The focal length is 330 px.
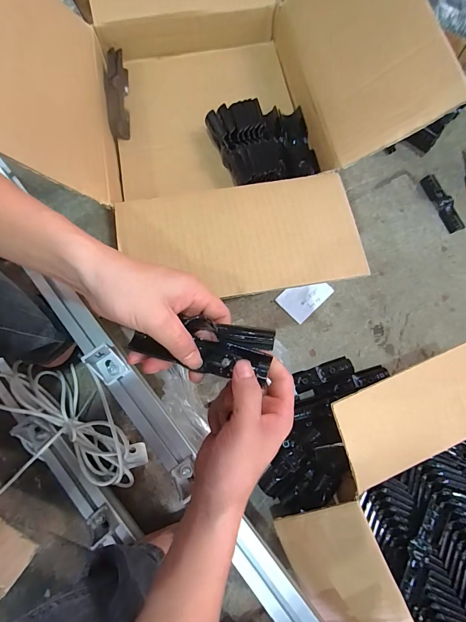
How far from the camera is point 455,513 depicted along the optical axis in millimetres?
460

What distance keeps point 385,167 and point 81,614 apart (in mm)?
853

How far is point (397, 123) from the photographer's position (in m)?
0.377

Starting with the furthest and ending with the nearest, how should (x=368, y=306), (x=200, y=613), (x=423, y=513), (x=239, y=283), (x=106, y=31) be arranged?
(x=368, y=306) → (x=106, y=31) → (x=423, y=513) → (x=239, y=283) → (x=200, y=613)

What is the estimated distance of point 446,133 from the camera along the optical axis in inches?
29.26

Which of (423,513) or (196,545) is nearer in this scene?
(196,545)

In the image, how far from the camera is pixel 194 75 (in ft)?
1.800

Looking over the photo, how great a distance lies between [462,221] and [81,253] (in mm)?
737

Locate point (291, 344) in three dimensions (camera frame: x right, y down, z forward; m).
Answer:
(0.110, 0.066, 0.616)

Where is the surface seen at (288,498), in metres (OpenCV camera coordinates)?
(0.091, 0.311, 0.524)

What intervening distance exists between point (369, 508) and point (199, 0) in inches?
30.50

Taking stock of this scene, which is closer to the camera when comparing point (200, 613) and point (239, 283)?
point (200, 613)

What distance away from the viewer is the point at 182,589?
0.234 metres

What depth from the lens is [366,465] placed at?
40.1 centimetres

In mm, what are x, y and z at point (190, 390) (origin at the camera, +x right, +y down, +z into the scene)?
(-72, 136, 547)

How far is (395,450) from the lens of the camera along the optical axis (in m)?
0.407

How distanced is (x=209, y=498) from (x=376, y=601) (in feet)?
1.025

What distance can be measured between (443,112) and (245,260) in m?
0.257

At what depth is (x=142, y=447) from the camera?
522 millimetres

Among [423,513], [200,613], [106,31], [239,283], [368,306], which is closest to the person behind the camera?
[200,613]

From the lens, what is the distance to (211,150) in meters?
0.488

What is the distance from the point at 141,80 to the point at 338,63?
0.299 m

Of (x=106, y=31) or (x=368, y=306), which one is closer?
(x=106, y=31)
